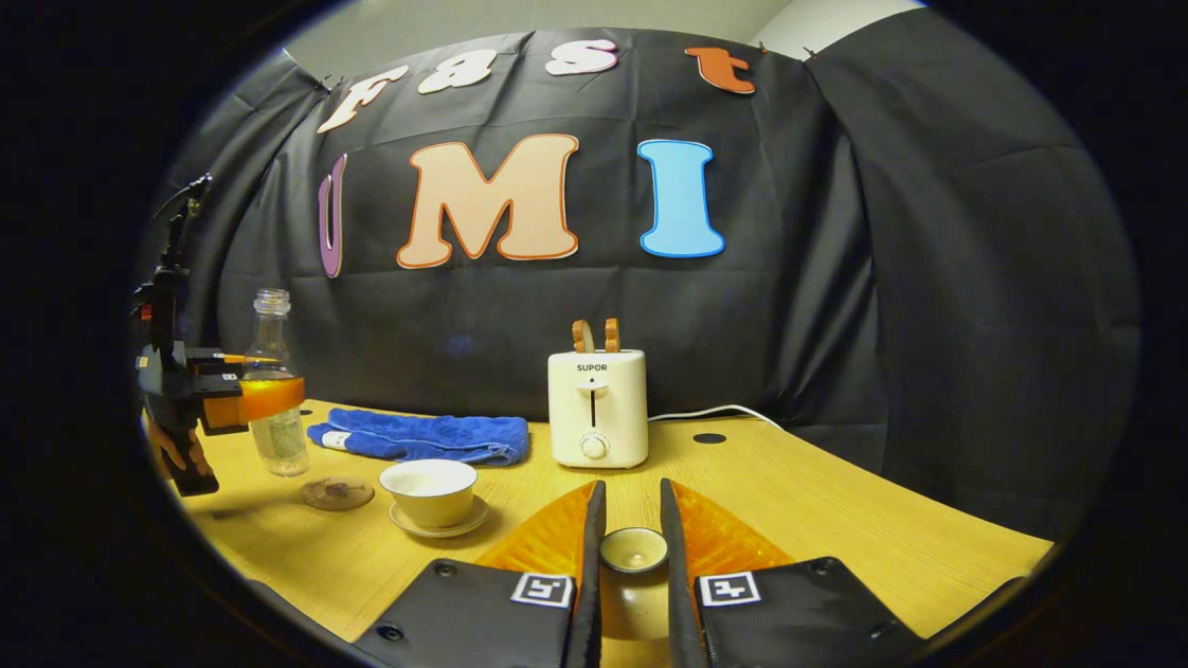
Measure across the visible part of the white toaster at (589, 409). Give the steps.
True size ≈ 12.9 cm
Edge pixels: (548, 411), (646, 407)
Apparent size = √((646 - 548)² + (411 - 407)²) = 98 px
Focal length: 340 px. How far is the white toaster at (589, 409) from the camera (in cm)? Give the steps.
Distance from the camera = focal length · true size / apparent size = 340 · 12.9 / 98 = 44.8 cm
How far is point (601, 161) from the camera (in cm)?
63.5
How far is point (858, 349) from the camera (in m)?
0.621
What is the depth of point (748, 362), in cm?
67.1
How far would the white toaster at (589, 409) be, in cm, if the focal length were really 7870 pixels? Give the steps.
Distance from the camera = focal length · true size / apparent size = 7870 · 12.9 / 98 = 1035.9 cm
